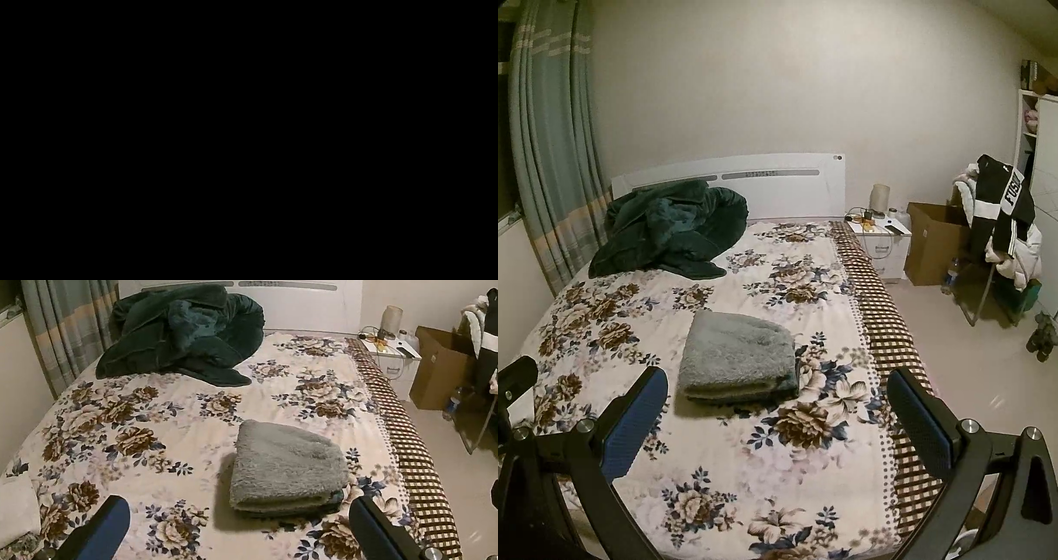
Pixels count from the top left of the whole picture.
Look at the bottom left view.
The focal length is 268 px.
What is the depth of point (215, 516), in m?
0.80
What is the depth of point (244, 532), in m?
0.75
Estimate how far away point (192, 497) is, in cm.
85.0
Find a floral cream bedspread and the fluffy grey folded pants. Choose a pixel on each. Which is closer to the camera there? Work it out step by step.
Floral cream bedspread: pixel (132, 428), depth ≈ 110.8 cm
Fluffy grey folded pants: pixel (286, 467), depth ≈ 70.6 cm
Comparison: 70.6 < 110.8
Closer: fluffy grey folded pants
